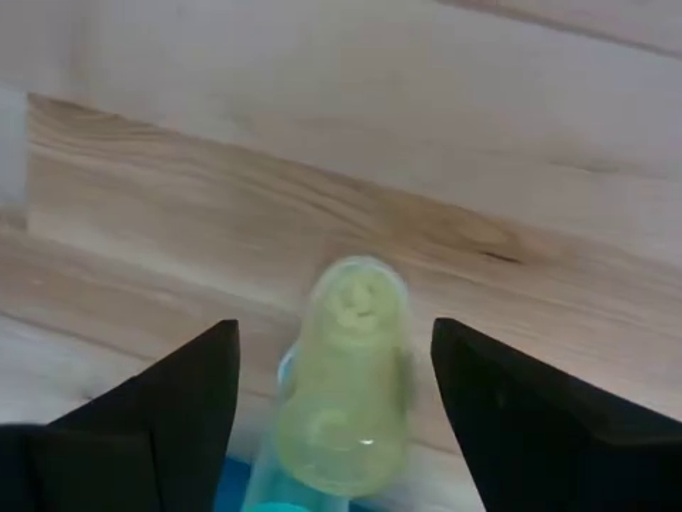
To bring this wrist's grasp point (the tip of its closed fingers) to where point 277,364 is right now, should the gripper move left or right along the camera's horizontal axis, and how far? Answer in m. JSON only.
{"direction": "left", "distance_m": 0.020}

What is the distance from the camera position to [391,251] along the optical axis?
0.128 m

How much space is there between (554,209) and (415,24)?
0.057 m

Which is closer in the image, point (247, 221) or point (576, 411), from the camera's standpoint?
point (576, 411)

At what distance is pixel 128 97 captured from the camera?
0.394 feet

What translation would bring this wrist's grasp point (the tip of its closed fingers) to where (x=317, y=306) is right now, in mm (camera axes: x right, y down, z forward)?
(-7, -6, 23)

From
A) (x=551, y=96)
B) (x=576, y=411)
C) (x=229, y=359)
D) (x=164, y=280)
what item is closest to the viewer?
(x=576, y=411)

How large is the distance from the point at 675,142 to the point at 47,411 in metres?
0.213

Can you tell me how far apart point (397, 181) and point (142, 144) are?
71 mm

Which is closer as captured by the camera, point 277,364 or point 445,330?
point 445,330

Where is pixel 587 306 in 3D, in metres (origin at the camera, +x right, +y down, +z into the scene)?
(0.065, 0.013, 0.128)

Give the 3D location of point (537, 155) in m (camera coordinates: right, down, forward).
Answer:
(0.047, -0.024, 0.116)

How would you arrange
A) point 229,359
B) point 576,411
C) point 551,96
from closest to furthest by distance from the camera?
1. point 576,411
2. point 229,359
3. point 551,96

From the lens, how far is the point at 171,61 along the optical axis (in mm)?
116

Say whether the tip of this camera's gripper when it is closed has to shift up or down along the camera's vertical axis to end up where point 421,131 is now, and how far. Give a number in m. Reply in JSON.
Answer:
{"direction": "up", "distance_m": 0.051}

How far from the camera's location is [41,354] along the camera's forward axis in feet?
0.508

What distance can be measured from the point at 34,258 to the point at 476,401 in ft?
0.455

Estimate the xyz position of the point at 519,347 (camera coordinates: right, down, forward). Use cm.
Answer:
(5.0, 2.6, 13.4)

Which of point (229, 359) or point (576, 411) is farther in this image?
point (229, 359)

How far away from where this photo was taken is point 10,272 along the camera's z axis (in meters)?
0.144

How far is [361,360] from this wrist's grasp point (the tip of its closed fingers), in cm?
1.8

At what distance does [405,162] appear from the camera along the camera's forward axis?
11.9 cm

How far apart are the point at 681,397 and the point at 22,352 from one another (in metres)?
0.210

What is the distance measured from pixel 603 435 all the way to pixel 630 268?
78 millimetres

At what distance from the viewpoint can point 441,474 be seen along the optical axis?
0.503 ft

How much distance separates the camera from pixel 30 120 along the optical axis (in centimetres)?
12.5

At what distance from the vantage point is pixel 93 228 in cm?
13.5
